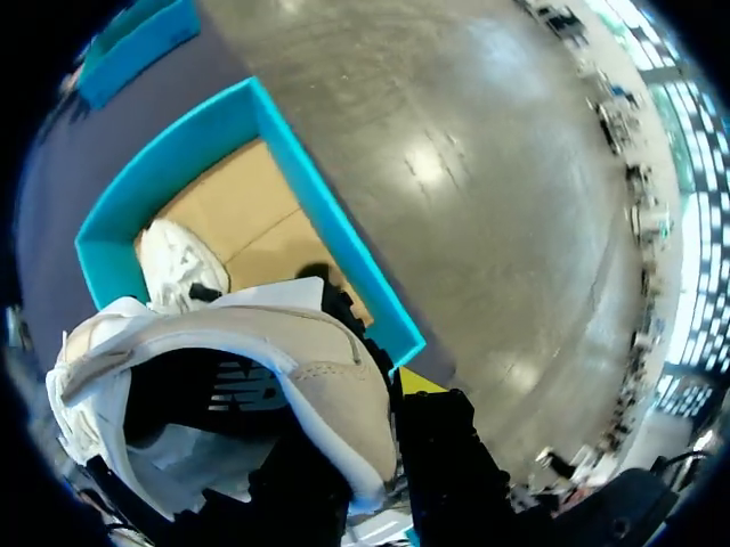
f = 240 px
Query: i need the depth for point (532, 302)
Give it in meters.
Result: About 1.742 m
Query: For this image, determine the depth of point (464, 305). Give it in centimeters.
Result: About 144.8 cm
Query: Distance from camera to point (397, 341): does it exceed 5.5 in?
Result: Yes
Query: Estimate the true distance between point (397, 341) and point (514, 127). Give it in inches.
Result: About 89.7 in
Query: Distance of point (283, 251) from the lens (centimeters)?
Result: About 32.5 cm
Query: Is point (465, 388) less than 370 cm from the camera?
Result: Yes
